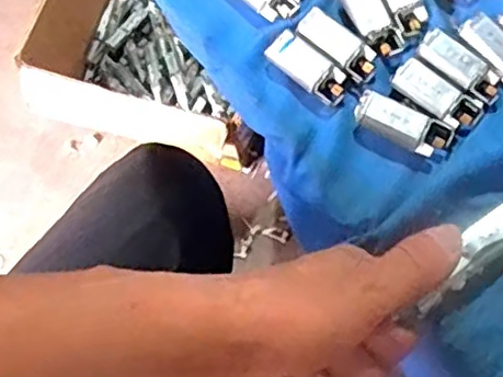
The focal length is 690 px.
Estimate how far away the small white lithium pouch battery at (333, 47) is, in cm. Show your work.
Edge pixels: (304, 15), (373, 73)
Physical span ≈ 4.8 cm
Span in pixels = √((373 − 304)² + (73 − 15)²) = 90 px
Distance = focal length × physical span / span in pixels = 690 × 4.8 / 90 = 36.8 cm
